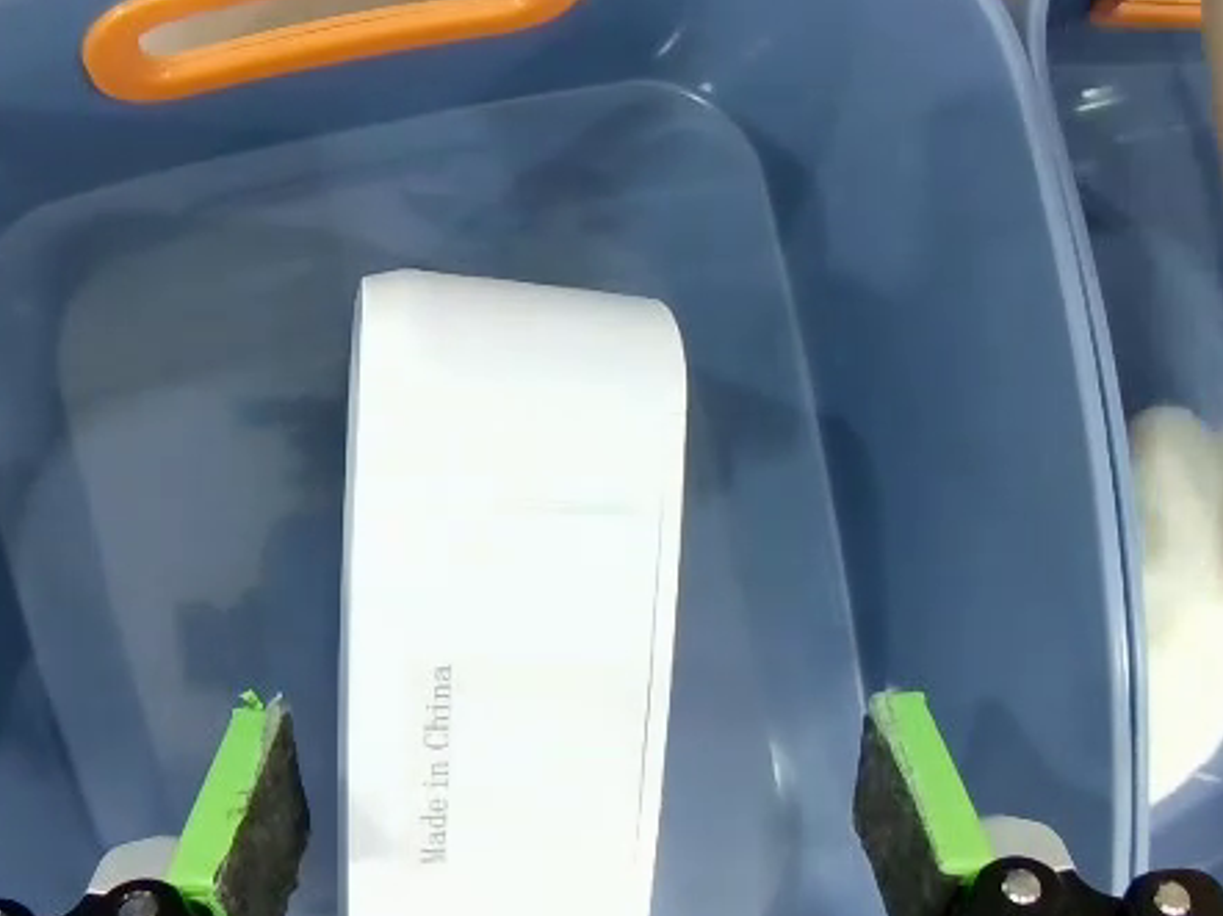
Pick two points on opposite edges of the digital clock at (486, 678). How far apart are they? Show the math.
Real span ≈ 4.8 cm
Edge pixels: (340, 672), (669, 687)
Span in the image = √((669 - 340)² + (687 - 672)²) = 329 px
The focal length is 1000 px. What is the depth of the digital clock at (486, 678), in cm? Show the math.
Depth = focal length · real span / span in the image = 1000 · 4.8 / 329 = 14.6 cm
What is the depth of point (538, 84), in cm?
20.4
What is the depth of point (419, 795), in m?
0.134
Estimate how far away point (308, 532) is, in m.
0.206
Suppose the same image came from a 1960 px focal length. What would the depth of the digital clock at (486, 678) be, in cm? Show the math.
Depth = focal length · real span / span in the image = 1960 · 4.8 / 329 = 28.6 cm
